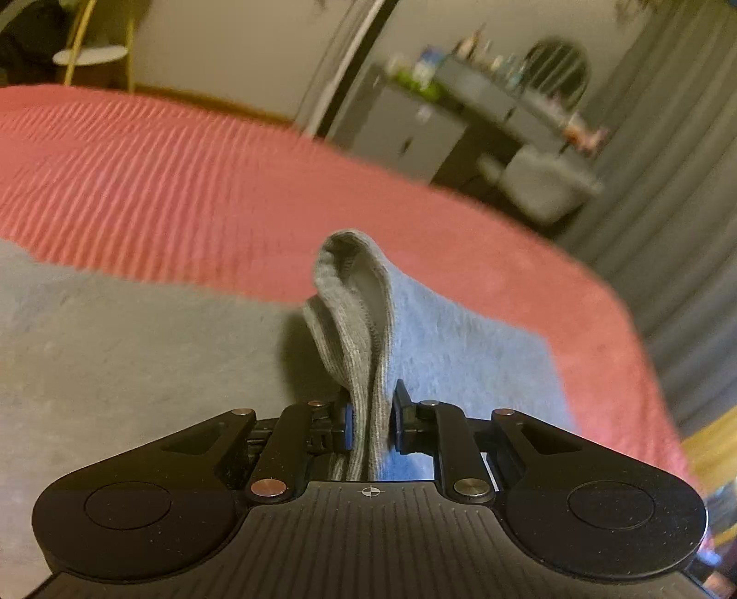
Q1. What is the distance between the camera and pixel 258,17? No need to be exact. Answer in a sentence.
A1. From where the picture was taken, pixel 258,17 is about 1.1m away.

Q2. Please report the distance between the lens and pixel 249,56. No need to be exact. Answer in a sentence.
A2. Pixel 249,56 lies at roughly 1.3m from the camera.

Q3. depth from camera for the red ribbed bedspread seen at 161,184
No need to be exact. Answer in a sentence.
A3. The camera's distance to the red ribbed bedspread seen at 161,184 comes out to 0.3m.

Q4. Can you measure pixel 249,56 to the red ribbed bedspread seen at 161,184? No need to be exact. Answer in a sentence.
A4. Pixel 249,56 and the red ribbed bedspread seen at 161,184 sit about 1.5m from each other.

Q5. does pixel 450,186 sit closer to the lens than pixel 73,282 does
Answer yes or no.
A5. no

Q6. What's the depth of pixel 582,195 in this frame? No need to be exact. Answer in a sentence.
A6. The estimated depth of pixel 582,195 from the camera is 1.3m.

